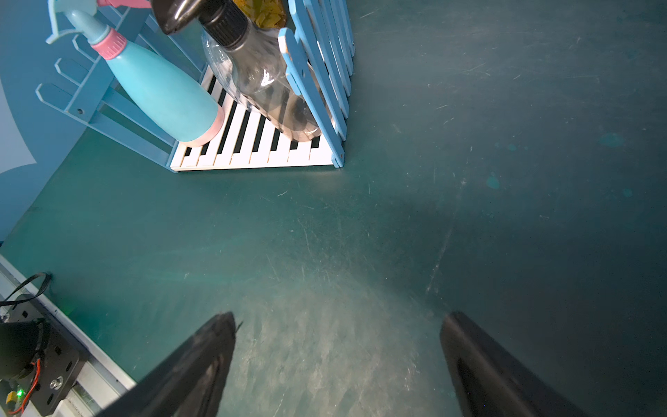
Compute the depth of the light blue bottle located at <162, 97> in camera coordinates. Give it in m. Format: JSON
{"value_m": 0.309}
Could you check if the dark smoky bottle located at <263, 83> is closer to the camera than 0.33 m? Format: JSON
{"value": true}
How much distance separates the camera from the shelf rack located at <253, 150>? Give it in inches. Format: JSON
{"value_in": 13.9}
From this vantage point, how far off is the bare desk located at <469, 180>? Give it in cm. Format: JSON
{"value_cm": 26.0}
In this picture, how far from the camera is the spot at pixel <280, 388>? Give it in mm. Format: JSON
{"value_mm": 237}
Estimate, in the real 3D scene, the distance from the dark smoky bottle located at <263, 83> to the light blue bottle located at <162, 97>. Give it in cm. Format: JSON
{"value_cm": 16.5}
